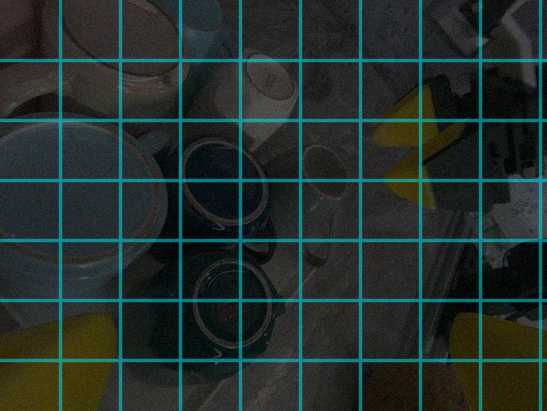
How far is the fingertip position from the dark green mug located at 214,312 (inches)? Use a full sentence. The gap from the gripper tips to the dark green mug located at 214,312 is around 3.4 inches.
